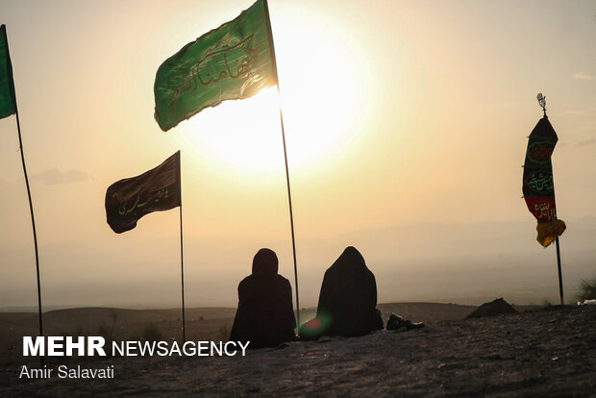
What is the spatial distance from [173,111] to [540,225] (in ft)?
34.5

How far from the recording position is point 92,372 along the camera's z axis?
41.7ft

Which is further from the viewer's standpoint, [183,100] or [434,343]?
[183,100]

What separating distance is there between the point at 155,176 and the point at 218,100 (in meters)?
2.71

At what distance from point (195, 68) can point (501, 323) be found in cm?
1028

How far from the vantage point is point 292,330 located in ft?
48.2

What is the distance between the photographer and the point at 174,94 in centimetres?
1895

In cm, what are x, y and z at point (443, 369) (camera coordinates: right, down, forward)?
(197, 231, 933)

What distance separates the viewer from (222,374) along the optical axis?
11.0 m

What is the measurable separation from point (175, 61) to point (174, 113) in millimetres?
1527

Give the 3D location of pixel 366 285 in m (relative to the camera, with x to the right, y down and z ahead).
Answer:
(1.54, 1.92, 15.38)

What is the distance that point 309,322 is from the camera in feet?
50.5

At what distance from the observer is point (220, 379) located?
1045cm

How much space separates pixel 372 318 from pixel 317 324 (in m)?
1.22

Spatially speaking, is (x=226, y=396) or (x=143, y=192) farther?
(x=143, y=192)

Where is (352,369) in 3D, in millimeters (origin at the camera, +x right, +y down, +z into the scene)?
(800, 2512, 10133)

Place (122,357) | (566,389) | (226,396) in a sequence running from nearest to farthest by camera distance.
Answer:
(566,389), (226,396), (122,357)

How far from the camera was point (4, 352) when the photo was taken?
70.5ft

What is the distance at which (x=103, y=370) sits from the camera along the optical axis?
12.9m

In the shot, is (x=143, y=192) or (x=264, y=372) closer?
(x=264, y=372)

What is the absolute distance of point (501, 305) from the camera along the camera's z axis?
17922 millimetres

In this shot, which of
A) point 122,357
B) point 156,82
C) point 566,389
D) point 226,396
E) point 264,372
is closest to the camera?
point 566,389

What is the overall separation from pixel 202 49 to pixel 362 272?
7.74 m
